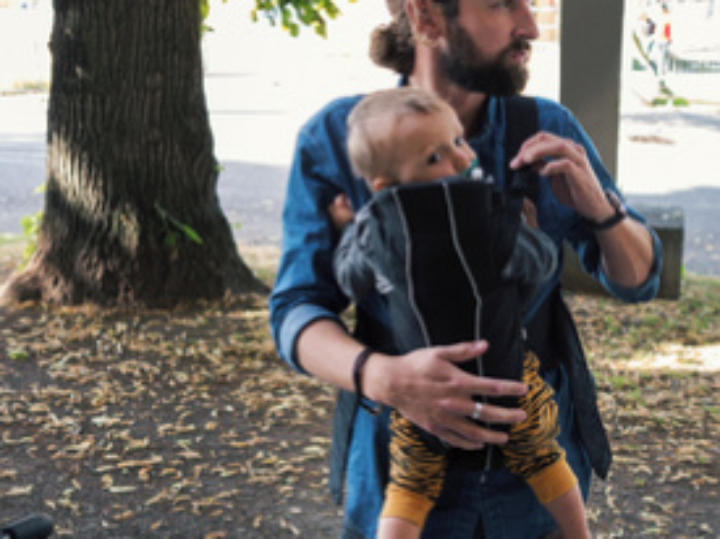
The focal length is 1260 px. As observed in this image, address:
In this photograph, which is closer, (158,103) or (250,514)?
(250,514)

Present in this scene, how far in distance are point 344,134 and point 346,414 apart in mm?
472

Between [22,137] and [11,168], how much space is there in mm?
3963

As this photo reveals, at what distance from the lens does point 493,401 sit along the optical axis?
6.29 ft

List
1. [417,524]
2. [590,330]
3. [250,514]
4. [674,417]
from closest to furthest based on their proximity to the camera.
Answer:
1. [417,524]
2. [250,514]
3. [674,417]
4. [590,330]

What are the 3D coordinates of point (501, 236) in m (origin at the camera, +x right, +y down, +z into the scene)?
(0.21, -0.05, 1.86)

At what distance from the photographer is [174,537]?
15.6 feet

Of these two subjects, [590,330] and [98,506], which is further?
[590,330]

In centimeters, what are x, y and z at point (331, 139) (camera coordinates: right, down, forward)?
(-4, -21, 211)

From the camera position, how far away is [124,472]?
536 centimetres

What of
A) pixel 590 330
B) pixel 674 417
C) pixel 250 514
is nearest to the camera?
pixel 250 514

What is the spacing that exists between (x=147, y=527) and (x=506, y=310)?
3237 mm

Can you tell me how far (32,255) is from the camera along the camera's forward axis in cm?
793

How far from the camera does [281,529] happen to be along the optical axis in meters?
4.78

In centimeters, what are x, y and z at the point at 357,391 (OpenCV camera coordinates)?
(0, 19, 200)

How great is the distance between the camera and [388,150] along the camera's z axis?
1.90 m

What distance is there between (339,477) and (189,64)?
215 inches

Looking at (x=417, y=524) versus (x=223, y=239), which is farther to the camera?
(x=223, y=239)

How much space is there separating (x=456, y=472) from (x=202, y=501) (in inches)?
126

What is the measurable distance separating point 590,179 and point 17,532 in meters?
1.01

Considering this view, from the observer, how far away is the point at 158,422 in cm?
587

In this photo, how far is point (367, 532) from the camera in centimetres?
208

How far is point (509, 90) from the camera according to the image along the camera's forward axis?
6.81 ft
